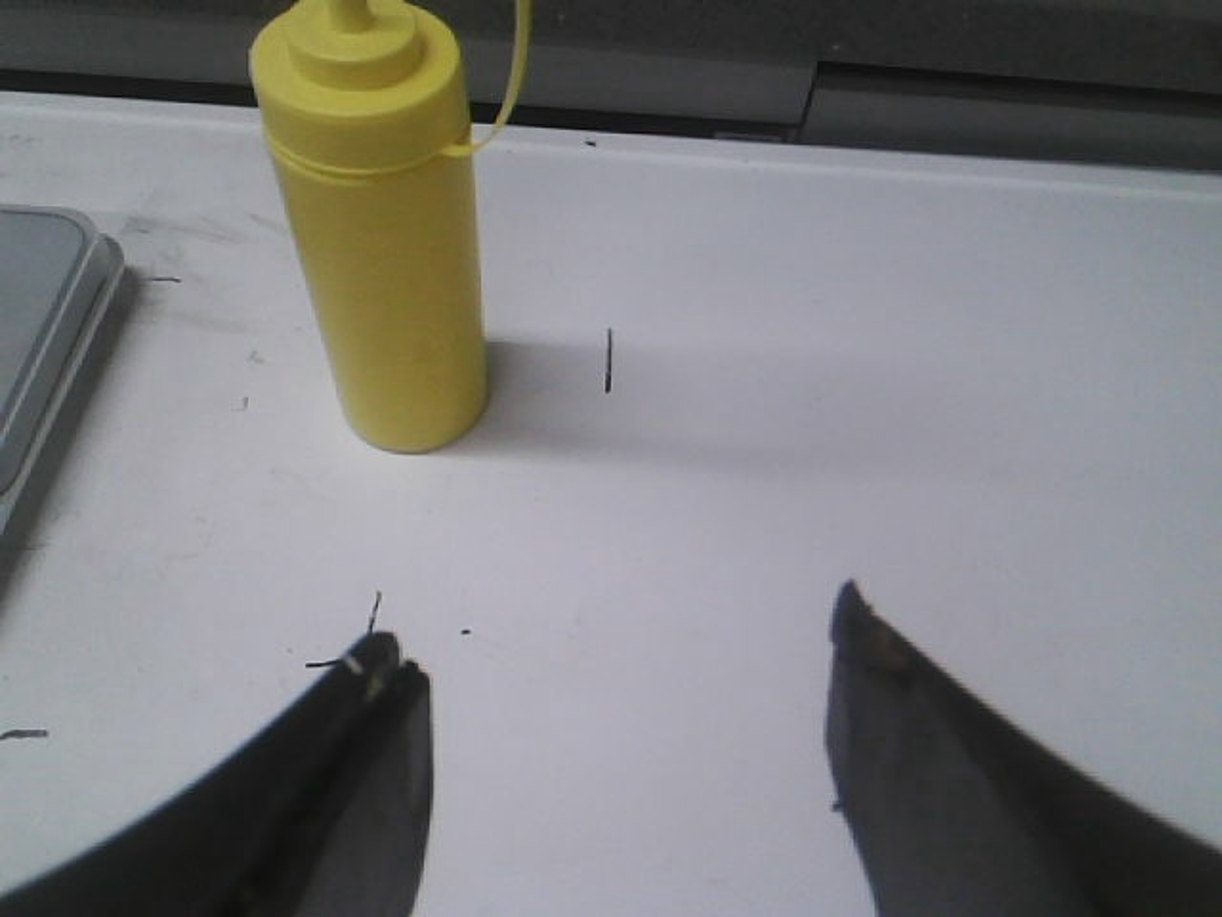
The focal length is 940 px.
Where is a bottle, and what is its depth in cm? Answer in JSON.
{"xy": [358, 77], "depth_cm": 26.1}
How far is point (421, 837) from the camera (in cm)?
11.1
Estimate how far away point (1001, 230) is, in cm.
50.0
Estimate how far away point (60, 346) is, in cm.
37.4
